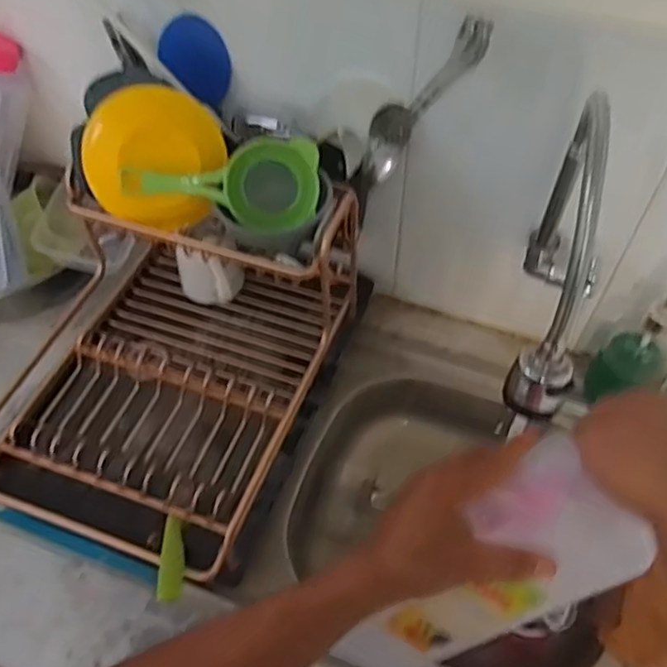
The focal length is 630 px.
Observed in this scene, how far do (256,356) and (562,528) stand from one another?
0.466 m

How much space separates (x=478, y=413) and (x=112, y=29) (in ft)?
1.918

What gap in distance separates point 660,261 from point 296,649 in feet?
1.805

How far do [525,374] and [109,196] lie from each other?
0.426 metres

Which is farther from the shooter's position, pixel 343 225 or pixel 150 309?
pixel 150 309

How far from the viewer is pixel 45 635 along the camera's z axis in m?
0.595

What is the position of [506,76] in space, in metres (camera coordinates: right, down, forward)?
(0.161, -0.237, 0.591)

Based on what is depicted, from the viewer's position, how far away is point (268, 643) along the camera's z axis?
37.9 cm

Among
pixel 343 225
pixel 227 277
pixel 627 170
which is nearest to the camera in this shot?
pixel 627 170

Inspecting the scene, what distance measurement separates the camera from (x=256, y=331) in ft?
2.680

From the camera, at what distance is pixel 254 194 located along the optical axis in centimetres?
67.0

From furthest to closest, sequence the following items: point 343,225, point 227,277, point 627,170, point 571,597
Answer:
point 227,277 → point 343,225 → point 627,170 → point 571,597

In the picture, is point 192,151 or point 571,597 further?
point 192,151

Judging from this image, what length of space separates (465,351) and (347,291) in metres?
0.174

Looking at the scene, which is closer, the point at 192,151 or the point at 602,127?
the point at 602,127

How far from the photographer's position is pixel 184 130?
609 millimetres

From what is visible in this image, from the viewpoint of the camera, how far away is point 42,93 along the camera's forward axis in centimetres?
82.5

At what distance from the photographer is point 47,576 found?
0.635 metres

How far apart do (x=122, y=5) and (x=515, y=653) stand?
776mm

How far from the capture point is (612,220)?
63.2cm

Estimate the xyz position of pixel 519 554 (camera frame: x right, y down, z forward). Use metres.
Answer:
(0.117, 0.139, 0.382)

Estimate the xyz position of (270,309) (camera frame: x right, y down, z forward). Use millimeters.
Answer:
(-83, -30, 838)

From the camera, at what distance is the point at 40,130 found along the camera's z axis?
33.30 inches
